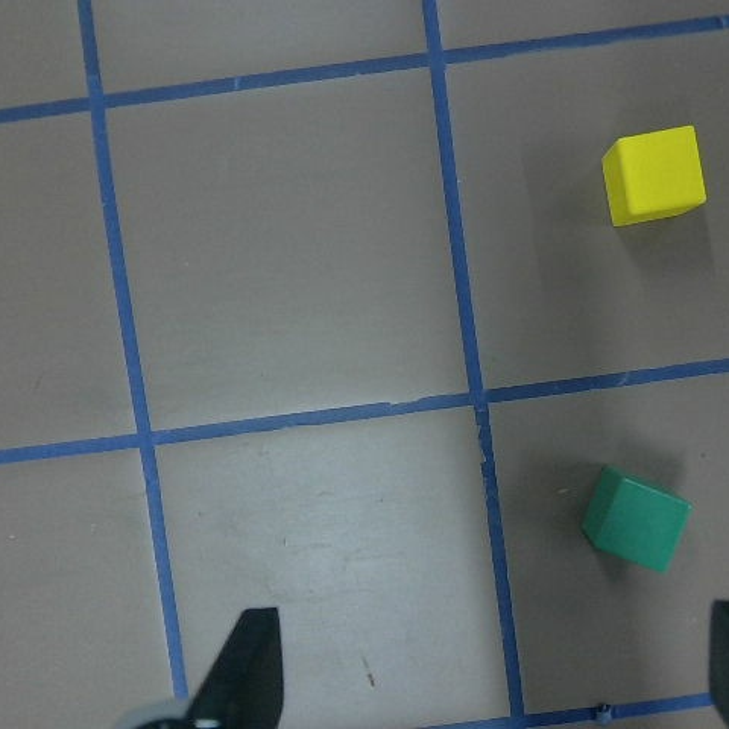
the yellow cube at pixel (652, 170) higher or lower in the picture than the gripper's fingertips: Higher
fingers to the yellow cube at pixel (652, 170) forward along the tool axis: 31 centimeters
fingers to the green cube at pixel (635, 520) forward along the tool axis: 29 centimeters
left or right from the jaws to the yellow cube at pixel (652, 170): Right
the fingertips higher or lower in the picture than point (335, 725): Higher
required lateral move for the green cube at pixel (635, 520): Right
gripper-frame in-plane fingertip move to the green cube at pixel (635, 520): Right by 11 centimeters / down by 7 centimeters
